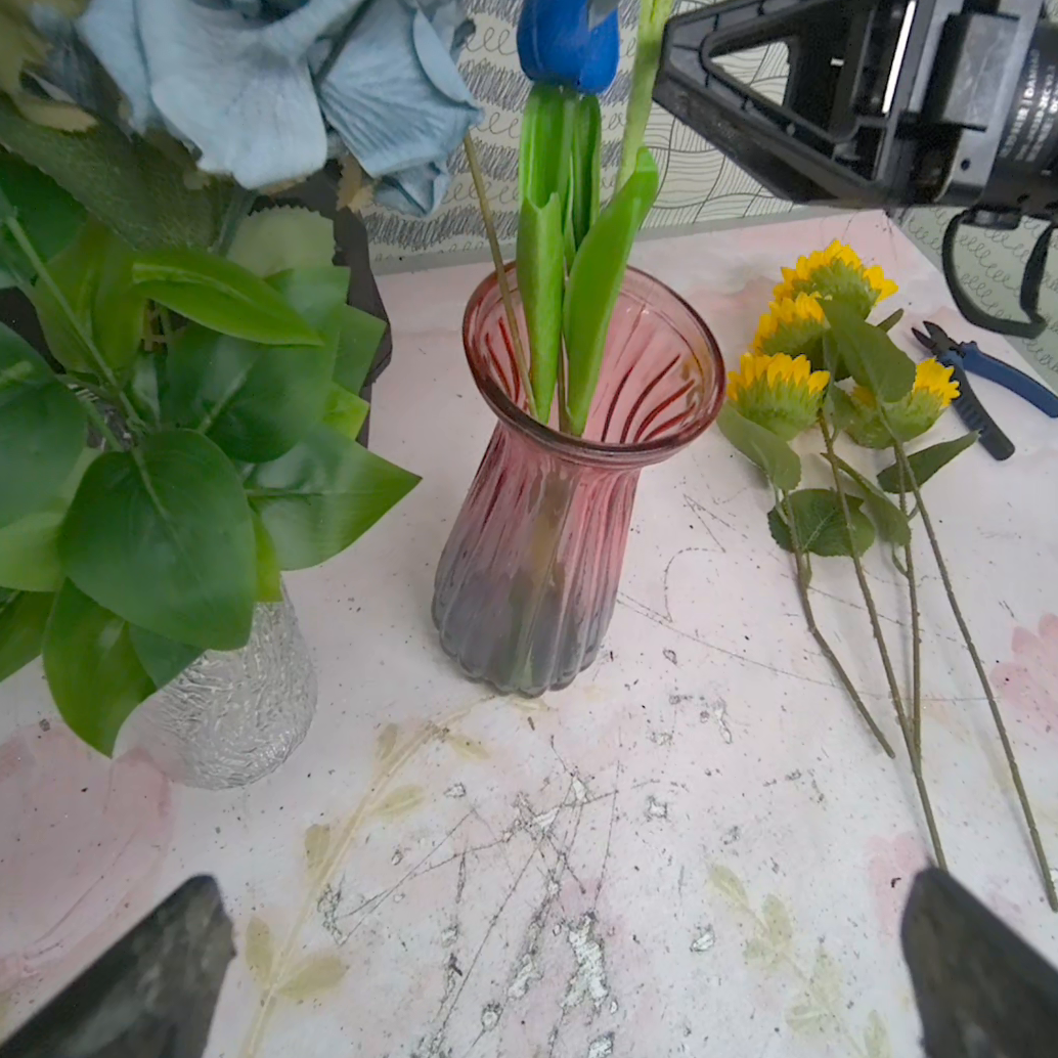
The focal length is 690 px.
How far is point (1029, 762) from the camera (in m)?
0.449
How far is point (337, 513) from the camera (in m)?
0.211
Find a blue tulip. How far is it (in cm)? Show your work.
Pixel: (569, 50)
Edges: (520, 17), (618, 38)
Size in pixels = √((618 - 520)² + (38 - 17)²) = 100 px
Real size ≈ 3.0 cm
Depth = focal length × real size / size in pixels = 690 × 3.0 / 100 = 20.7 cm
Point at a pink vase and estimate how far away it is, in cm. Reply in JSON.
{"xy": [528, 575], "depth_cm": 31.6}
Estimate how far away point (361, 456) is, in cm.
21.8
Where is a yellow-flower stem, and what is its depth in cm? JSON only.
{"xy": [821, 417], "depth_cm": 54.6}
